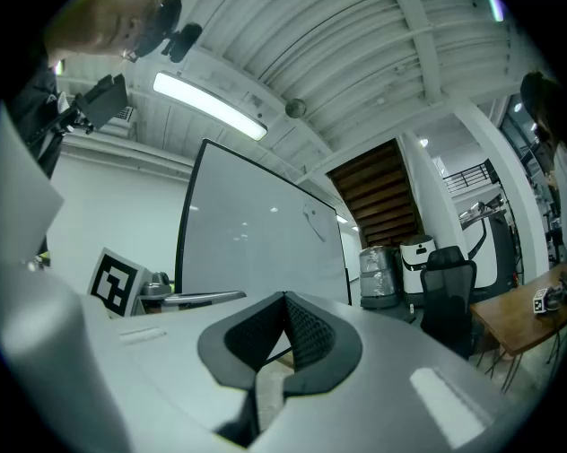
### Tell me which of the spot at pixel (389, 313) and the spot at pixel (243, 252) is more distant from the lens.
I think the spot at pixel (389, 313).

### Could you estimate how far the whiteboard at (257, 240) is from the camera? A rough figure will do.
529 millimeters or so.

